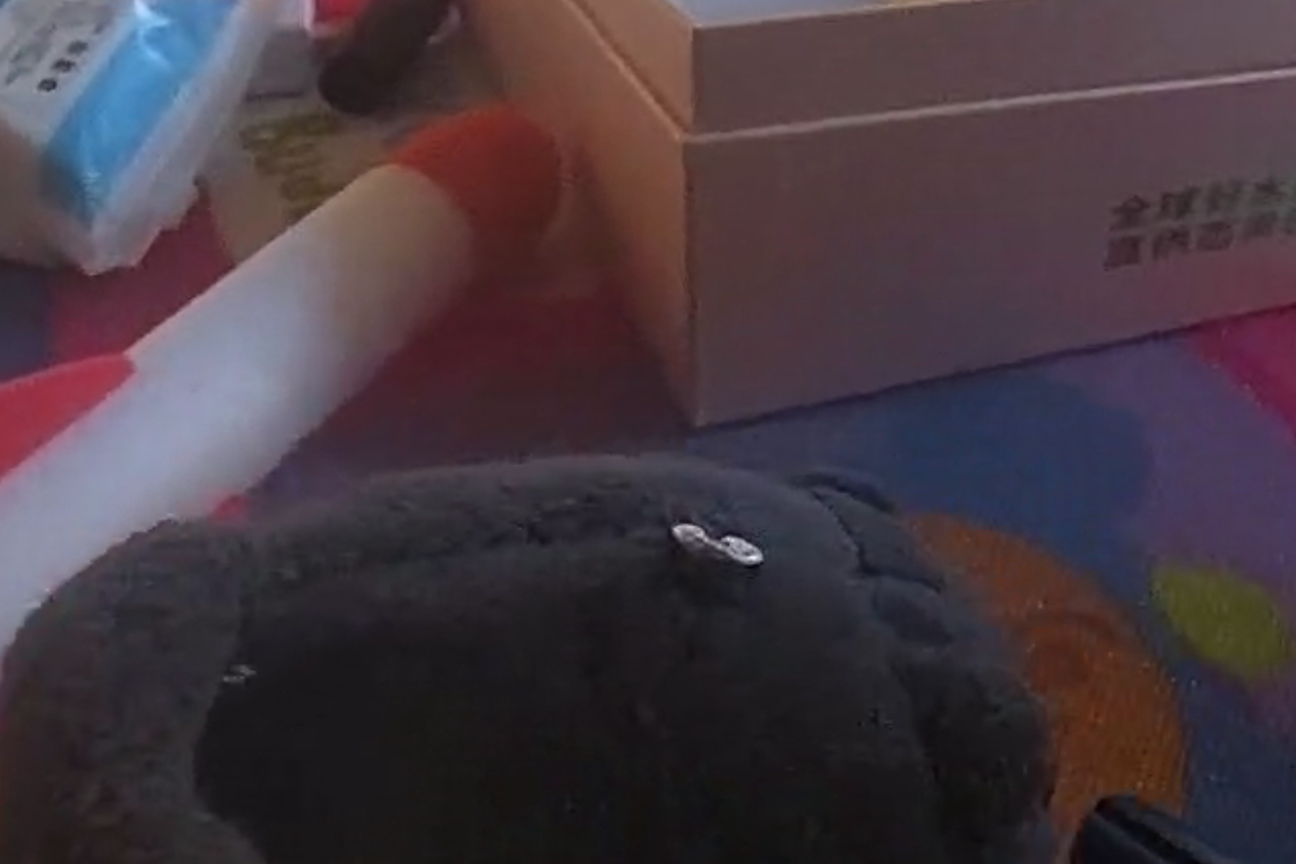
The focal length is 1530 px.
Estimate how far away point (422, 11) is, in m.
0.382
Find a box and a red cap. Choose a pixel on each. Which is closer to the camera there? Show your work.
Box: pixel (838, 194), depth ≈ 22.8 cm
Red cap: pixel (488, 157), depth ≈ 27.8 cm
Compare the depths: 22.8 < 27.8
Answer: box
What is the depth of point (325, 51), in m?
0.374
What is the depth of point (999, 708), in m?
0.118
